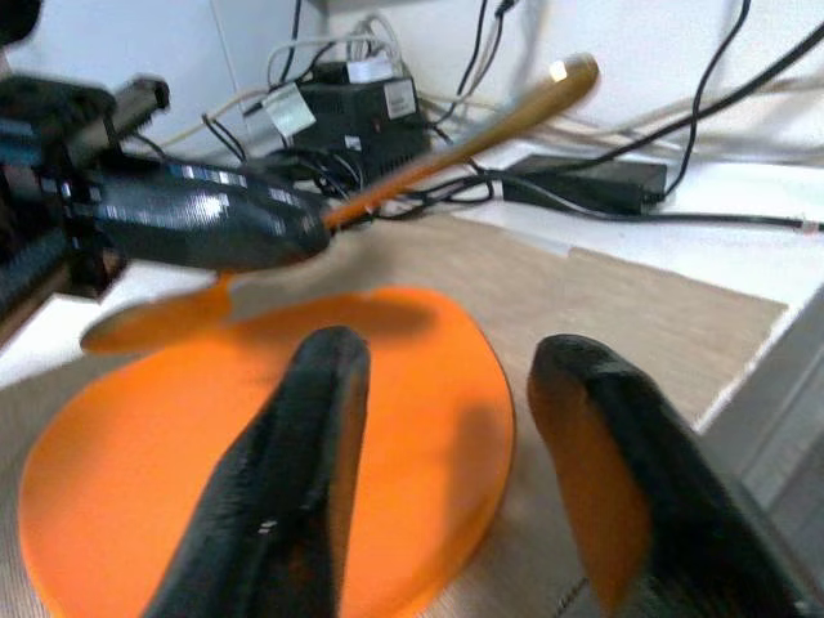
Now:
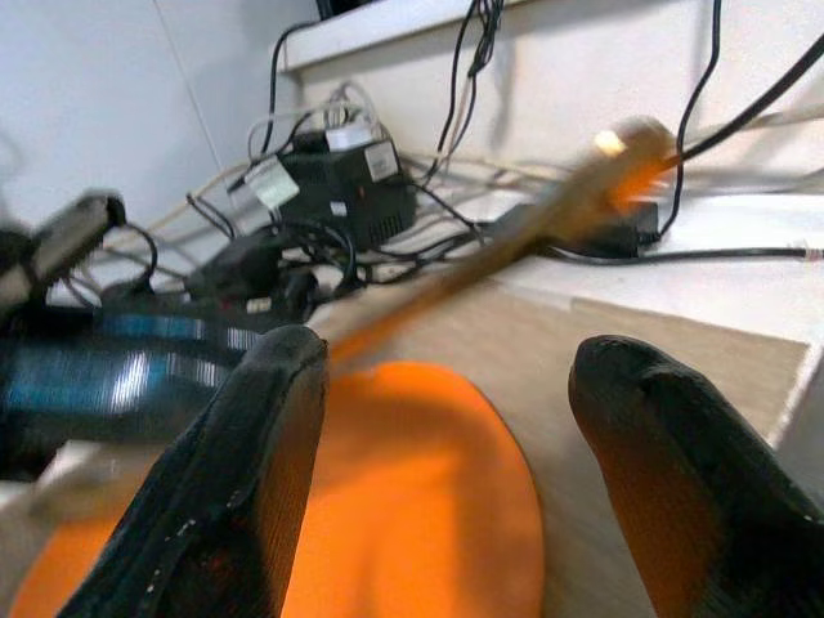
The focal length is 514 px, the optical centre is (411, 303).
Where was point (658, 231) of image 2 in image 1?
[664, 191]
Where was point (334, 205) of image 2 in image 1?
[348, 139]
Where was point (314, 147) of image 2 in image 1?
[334, 78]
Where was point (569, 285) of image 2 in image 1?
[570, 235]
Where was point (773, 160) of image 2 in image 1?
[785, 130]
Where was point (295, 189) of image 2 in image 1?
[311, 119]
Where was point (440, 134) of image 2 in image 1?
[461, 77]
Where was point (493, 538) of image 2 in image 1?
[469, 441]
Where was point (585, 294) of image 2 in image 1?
[584, 244]
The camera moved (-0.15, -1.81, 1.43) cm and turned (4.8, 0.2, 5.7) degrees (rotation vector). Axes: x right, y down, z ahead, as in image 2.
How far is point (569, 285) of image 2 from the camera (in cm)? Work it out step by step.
In image 1: (570, 235)
Lens distortion: small
Corrected for the turn = (570, 235) rotated by (-4.8, -0.2, -5.7) degrees = (561, 263)
Parallax in y = 263 - 285 = -22 px
Pixels from centre = 263 - 303 = -40 px
Depth = (focal length * move down - pixels from centre * move ahead) / parallax = (514 * (-1.81) - (-40) * 1.43) / (-22) = (-930.34 - (-57.2)) / (-22) = -873.14 / (-22) = 39.7 cm
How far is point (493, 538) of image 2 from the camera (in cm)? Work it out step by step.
In image 1: (469, 441)
Lens distortion: small
Corrected for the turn = (469, 441) rotated by (-4.8, -0.2, -5.7) degrees = (485, 482)
Parallax in y = 482 - 538 = -56 px
Pixels from centre = 482 - 303 = 179 px
Depth = (focal length * move down - pixels from centre * move ahead) / parallax = (514 * (-1.81) - 179 * 1.43) / (-56) = (-930.34 - 255.97) / (-56) = -1186.31 / (-56) = 21.2 cm
